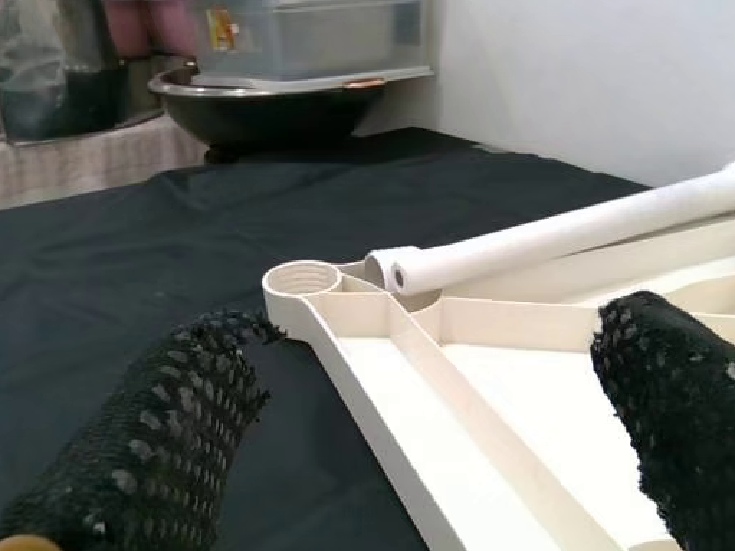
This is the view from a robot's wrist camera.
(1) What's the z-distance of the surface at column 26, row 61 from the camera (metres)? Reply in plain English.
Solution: The estimated depth of the surface at column 26, row 61 from the camera is 0.874 meters.
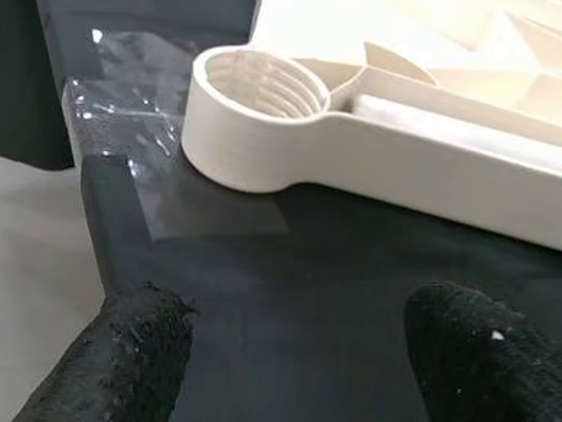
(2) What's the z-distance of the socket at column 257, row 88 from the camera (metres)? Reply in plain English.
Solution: The estimated depth of the socket at column 257, row 88 from the camera is 0.241 meters.
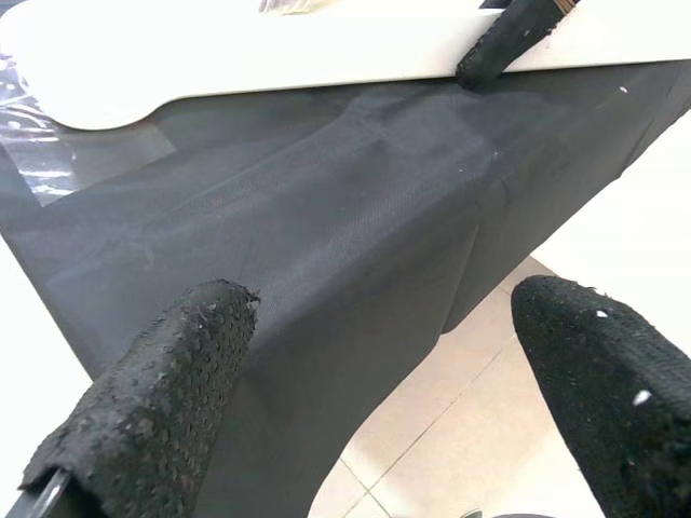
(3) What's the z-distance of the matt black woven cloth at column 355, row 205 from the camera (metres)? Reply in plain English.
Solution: The estimated depth of the matt black woven cloth at column 355, row 205 from the camera is 0.198 meters.
